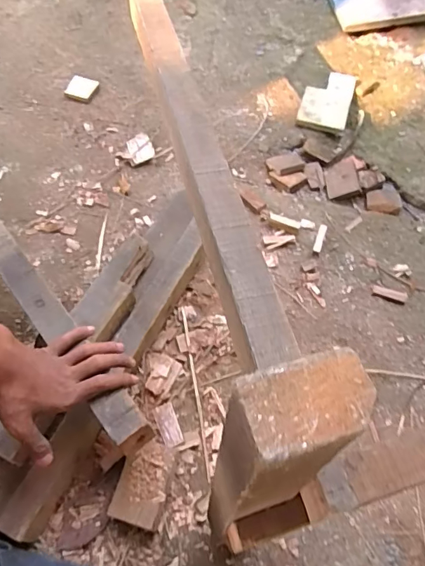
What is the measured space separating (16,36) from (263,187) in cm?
69.7

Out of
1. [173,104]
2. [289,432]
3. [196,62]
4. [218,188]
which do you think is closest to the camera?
[289,432]

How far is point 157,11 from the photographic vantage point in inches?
23.60

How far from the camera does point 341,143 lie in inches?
37.33

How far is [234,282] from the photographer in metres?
0.381

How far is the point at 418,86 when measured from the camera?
1.038m

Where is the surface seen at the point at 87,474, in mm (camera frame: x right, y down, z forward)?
(-166, 255, 616)

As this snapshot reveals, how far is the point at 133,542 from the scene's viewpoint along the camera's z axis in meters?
0.584

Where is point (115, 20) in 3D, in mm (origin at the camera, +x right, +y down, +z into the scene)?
(-242, -653, 1135)

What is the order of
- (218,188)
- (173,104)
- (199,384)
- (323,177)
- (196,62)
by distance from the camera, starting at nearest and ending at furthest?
(218,188) < (173,104) < (199,384) < (323,177) < (196,62)

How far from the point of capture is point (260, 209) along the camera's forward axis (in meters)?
0.831

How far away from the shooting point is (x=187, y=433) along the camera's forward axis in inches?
25.08

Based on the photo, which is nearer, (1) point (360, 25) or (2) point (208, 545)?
(2) point (208, 545)

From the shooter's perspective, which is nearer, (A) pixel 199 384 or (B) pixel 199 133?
(B) pixel 199 133

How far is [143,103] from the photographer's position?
0.981 m

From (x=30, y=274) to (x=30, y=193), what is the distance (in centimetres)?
29.5

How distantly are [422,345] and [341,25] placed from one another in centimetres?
83.8

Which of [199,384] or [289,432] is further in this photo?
[199,384]

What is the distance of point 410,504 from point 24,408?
0.495 meters

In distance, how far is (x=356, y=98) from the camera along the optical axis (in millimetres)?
993

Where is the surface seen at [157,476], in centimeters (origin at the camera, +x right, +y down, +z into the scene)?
(-6.9, 24.3, 57.8)

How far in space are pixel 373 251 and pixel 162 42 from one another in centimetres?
48.2

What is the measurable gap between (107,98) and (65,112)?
97mm
